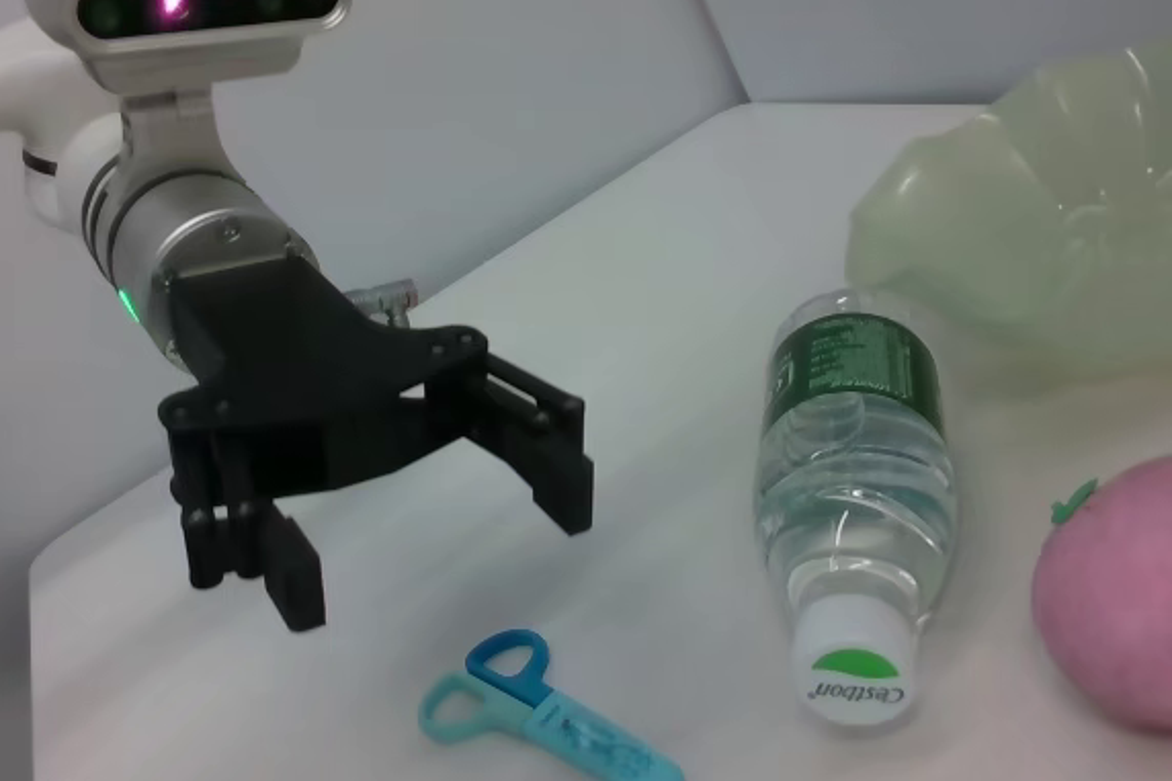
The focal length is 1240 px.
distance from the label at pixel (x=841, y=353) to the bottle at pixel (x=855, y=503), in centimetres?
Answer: roughly 7.2 centimetres
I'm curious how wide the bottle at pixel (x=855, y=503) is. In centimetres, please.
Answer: roughly 5.7 centimetres
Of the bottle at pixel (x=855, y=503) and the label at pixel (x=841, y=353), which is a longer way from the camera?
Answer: the label
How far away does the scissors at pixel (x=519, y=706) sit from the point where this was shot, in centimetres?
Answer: roughly 41.5 centimetres
